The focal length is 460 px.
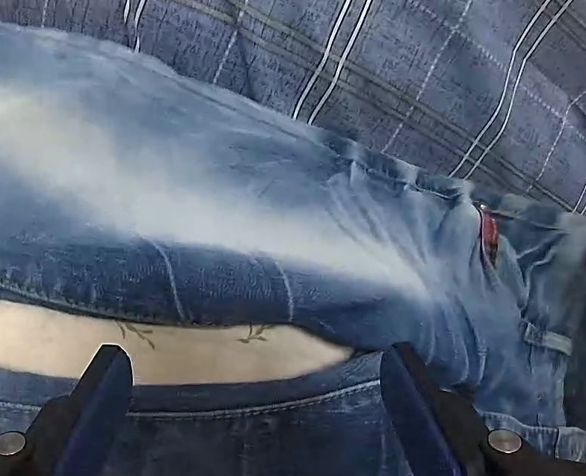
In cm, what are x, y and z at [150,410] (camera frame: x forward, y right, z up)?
(15.4, -5.1, -6.3)

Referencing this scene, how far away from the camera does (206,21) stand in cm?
21.3

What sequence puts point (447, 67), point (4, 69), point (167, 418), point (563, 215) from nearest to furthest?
point (167, 418) → point (4, 69) → point (447, 67) → point (563, 215)

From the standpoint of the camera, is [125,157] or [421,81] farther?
[421,81]

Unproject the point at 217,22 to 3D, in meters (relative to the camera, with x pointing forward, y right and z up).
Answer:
(0.214, -0.037, 0.110)

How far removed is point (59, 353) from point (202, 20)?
171 millimetres

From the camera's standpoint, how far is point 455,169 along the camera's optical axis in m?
0.28

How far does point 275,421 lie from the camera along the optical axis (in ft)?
0.58

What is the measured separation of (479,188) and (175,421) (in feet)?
0.76

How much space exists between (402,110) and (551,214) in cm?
14.7

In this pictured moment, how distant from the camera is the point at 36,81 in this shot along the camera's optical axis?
7.65 inches

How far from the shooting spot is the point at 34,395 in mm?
130

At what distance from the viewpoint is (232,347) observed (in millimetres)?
187

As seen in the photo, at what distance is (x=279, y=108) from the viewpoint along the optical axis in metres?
0.24

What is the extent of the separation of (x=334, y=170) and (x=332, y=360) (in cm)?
10.2

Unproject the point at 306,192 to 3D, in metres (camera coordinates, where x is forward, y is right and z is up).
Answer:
(0.231, 0.007, 0.023)

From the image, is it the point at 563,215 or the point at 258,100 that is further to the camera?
the point at 563,215

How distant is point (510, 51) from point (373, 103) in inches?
3.80

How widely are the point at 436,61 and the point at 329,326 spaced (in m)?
0.16

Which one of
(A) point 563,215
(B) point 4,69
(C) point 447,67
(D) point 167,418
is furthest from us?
(A) point 563,215

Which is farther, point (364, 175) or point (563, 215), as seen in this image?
point (563, 215)

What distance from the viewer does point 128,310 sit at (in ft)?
0.56

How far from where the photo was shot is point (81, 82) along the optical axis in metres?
0.21
